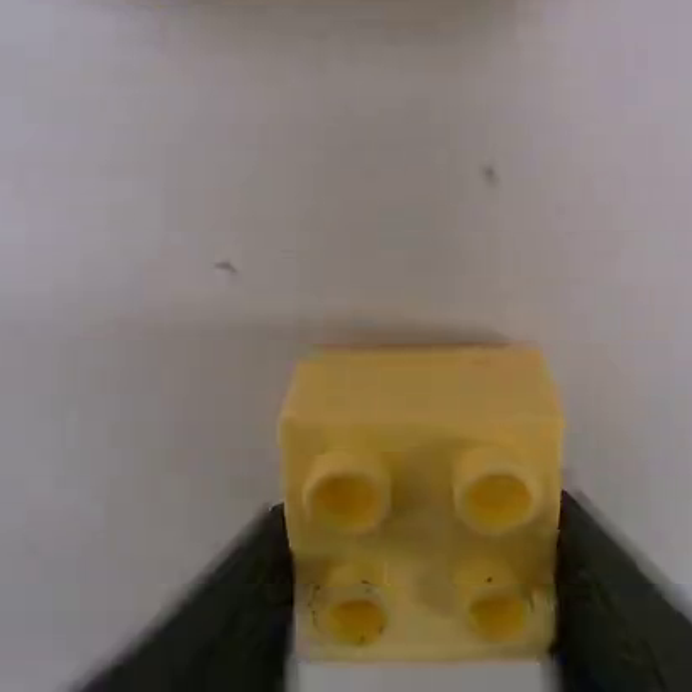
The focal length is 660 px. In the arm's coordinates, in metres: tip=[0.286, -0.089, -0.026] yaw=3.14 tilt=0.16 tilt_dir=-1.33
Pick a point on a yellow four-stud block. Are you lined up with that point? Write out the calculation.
Yellow four-stud block: pixel (422, 457)
Spot straight below the gripper: (422, 532)
Gap right in the image: about 0.000 m
Gap up in the image: about 0.022 m
Image right, in the arm's axes = (cos(yaw), sin(yaw)) = (cos(3.14), sin(3.14)) = (-1.000, 0.002)
Image up, in the arm's axes = (-sin(yaw), cos(yaw)) = (-0.002, -1.000)
Move = gap right * image right + gap up * image up = 0.000 * (-1.000, 0.002) + 0.022 * (-0.002, -1.000) = (0.000, -0.022) m
Target = tip + move = (0.286, -0.089) + (0.000, -0.022) = (0.286, -0.111) m
Length of the move = sqrt(0.000^2 + (-0.022)^2) = 0.022 m
Lined up (within 0.02 m)? 0.022 >= 0.02, so no
